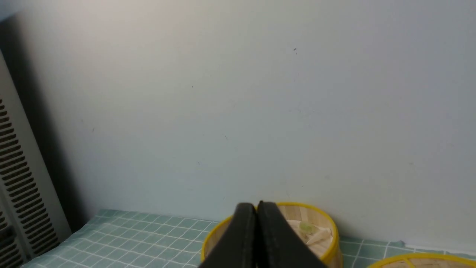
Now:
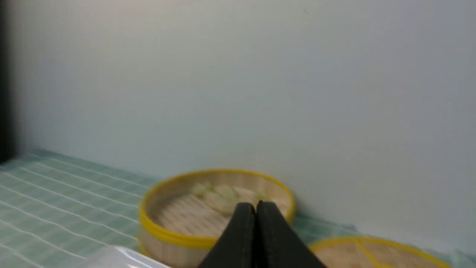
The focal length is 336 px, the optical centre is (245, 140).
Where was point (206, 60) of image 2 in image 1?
[233, 112]
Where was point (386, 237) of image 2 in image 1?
[435, 248]
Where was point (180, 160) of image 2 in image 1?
[228, 202]
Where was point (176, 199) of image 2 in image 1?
hidden
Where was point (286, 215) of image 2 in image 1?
[332, 246]
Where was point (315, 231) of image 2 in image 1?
[364, 253]
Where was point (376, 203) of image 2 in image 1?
[418, 218]
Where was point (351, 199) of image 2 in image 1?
[394, 216]
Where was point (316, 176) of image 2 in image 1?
[355, 200]
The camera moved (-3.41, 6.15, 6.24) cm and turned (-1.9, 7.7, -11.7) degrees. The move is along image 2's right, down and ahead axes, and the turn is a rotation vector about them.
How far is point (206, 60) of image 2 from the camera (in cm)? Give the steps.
Match in image 1: (233, 112)
Lens distortion: small
Without the rotation = (233, 112) rotated by (1.9, -7.7, 11.7) degrees = (195, 94)
Shift in y = 94 - 60 = 34 px
Pixels from centre = 94 - 140 = -46 px
Depth = (focal length * move down - pixels from centre * move ahead) / shift = (336 * 6.15 - (-46) * 6.24) / 34 = (2066.4 - (-287.04)) / 34 = 2353.44 / 34 = 69.2 cm
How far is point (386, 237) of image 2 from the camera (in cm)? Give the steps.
Match in image 1: (435, 248)
Lens distortion: small
Without the rotation = (435, 248) rotated by (1.9, -7.7, 11.7) degrees = (356, 259)
Shift in x = 356 - 386 = -30 px
Pixels from centre = 356 - 245 = 111 px
Depth = (focal length * move right - pixels from centre * move ahead) / shift = (336 * (-3.41) - 111 * 6.24) / (-30) = (-1145.76 - 692.64) / (-30) = -1838.4 / (-30) = 61.3 cm
